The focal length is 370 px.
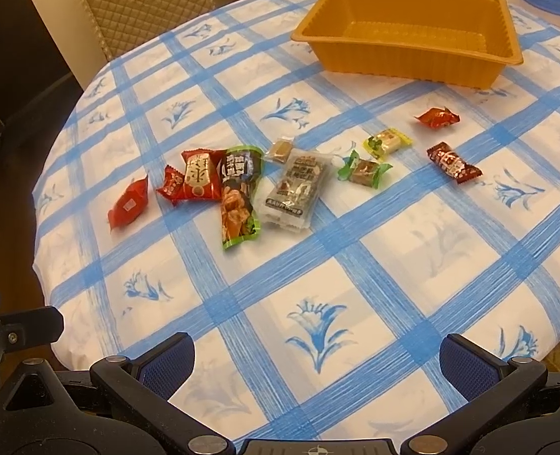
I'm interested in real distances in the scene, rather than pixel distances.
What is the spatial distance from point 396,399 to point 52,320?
0.227 m

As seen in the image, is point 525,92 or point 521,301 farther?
point 525,92

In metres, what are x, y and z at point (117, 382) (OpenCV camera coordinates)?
(-0.039, 0.035, 0.077)

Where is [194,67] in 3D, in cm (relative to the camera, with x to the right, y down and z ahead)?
(-14.1, -25.7, 55.7)

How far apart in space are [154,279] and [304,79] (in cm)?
31.1

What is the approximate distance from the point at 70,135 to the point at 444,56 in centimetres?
56.2

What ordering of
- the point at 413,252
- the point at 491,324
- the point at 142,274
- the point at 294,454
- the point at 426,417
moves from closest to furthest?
the point at 294,454, the point at 426,417, the point at 491,324, the point at 413,252, the point at 142,274

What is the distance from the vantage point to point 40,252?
1.354ft

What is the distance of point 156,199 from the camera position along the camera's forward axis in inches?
15.87

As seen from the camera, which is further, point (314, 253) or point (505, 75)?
point (505, 75)

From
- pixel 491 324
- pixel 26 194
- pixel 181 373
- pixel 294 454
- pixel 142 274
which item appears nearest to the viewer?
pixel 294 454

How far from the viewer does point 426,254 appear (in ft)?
0.970

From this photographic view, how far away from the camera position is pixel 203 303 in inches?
12.48

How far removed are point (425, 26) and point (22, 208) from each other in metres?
2.085

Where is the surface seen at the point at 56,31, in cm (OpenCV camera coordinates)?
(-90.1, -77.4, 114.3)

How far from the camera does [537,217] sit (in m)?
0.287

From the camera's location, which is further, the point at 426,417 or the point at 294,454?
the point at 426,417

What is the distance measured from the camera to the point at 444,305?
267 millimetres

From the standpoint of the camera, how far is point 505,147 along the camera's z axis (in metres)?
0.340

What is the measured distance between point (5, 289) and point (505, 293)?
1.928 meters

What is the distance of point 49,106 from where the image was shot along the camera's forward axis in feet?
7.768

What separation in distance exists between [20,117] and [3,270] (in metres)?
1.622

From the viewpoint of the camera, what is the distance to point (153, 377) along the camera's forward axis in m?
0.102
